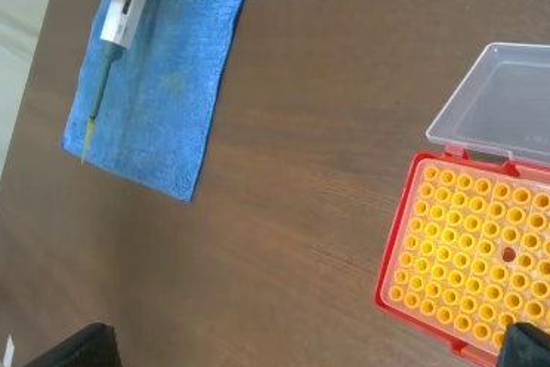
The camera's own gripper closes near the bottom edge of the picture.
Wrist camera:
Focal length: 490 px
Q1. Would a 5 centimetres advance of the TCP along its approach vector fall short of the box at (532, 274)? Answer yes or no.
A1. Yes

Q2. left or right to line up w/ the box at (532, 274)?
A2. right

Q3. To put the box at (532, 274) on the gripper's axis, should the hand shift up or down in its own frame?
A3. Down

